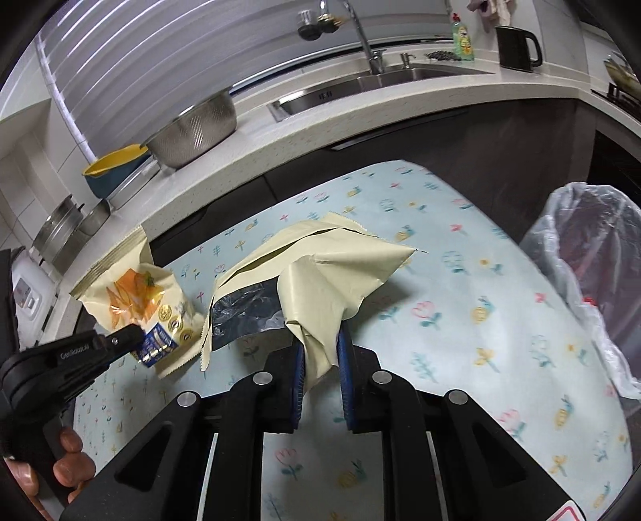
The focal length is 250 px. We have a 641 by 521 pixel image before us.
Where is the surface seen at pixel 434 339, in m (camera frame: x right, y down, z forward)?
(0.074, 0.046, 0.147)

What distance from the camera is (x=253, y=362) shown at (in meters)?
0.181

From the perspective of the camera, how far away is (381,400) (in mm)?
69

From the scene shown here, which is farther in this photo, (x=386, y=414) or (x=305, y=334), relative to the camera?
(x=305, y=334)

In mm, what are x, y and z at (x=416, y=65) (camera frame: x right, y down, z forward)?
(332, -719, 608)

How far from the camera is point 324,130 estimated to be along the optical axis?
1.081ft

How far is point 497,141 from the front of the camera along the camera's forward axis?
1.341ft

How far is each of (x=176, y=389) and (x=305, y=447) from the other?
0.139 metres

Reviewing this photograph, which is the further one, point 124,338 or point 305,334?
point 124,338

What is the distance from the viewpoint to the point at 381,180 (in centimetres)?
28.2

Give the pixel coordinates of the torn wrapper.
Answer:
(321,272)

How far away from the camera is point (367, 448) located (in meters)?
0.117

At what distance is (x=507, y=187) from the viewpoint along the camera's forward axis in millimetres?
513

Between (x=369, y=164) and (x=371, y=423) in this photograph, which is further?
(x=369, y=164)

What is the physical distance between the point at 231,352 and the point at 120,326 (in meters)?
0.108

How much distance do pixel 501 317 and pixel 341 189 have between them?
23.0cm

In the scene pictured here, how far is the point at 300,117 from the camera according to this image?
0.373 m

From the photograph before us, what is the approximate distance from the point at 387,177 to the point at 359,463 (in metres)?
0.290
